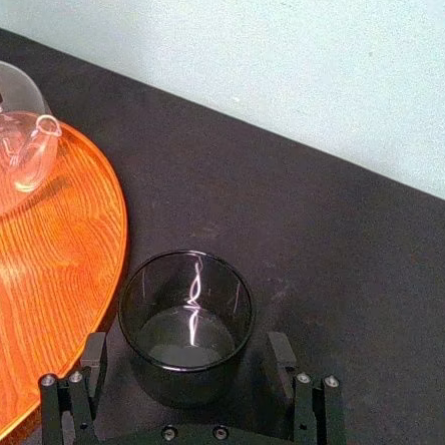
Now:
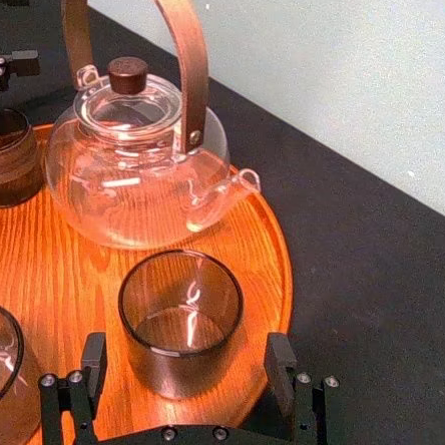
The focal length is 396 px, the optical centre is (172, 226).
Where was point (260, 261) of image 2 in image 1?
[101, 206]
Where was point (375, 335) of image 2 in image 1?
[213, 247]
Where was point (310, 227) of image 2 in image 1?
[151, 166]
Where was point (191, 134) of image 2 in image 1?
out of view
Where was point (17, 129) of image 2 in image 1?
out of view
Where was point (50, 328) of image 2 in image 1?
out of view
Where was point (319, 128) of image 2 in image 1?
[154, 75]
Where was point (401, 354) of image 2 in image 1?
[237, 257]
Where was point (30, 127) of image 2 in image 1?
out of view
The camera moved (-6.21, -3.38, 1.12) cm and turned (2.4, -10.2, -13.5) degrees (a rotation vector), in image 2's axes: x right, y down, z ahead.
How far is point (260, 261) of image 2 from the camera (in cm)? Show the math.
Same point in image 1: (101, 206)
Lens distortion: small
Corrected for the turn = (101, 206) rotated by (-2.4, 10.2, 13.5) degrees = (176, 215)
Parallax in x = 176 − 260 = -84 px
Pixels from centre = 176 − 172 = 4 px
Depth = (focal length × move right − pixels from centre × move ahead) / parallax = (396 × (-6.21) − 4 × 1.12) / (-84) = (-2459.16 − 4.48) / (-84) = -2463.64 / (-84) = 29.3 cm
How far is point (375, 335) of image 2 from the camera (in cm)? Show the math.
Same point in image 1: (213, 247)
Lens distortion: small
Corrected for the turn = (213, 247) rotated by (-2.4, 10.2, 13.5) degrees = (278, 282)
Parallax in x = 278 − 375 = -97 px
Pixels from centre = 278 − 172 = 106 px
Depth = (focal length × move right − pixels from centre × move ahead) / parallax = (396 × (-6.21) − 106 × 1.12) / (-97) = (-2459.16 − 118.72) / (-97) = -2577.88 / (-97) = 26.6 cm
